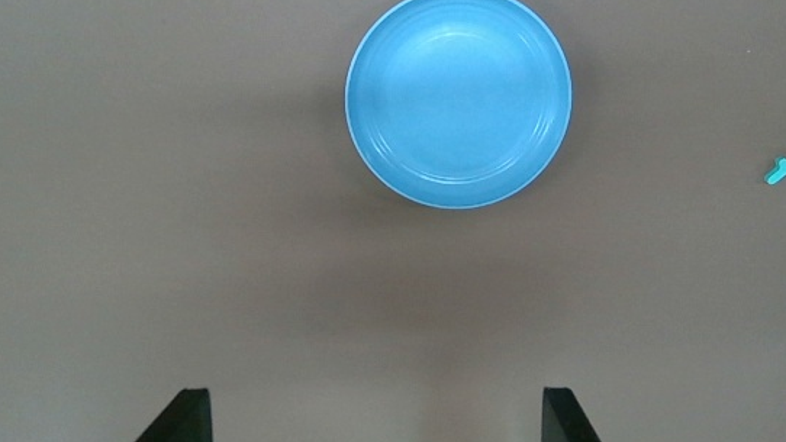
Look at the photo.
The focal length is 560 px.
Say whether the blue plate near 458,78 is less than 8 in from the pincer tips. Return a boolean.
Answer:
False
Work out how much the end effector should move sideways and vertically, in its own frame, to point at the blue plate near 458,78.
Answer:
Right: 2.0 in; up: 5.1 in
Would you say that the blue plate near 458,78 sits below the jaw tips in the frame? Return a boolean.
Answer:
False
